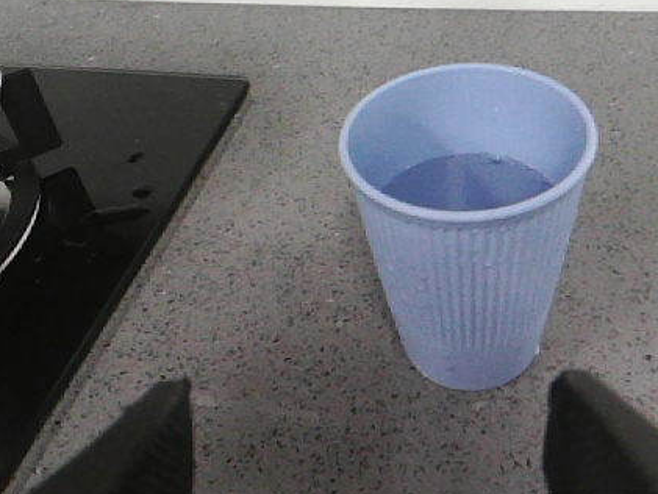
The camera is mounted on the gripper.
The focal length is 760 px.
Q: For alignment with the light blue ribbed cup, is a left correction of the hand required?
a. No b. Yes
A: a.
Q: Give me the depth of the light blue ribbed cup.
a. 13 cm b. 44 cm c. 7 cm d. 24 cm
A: d.
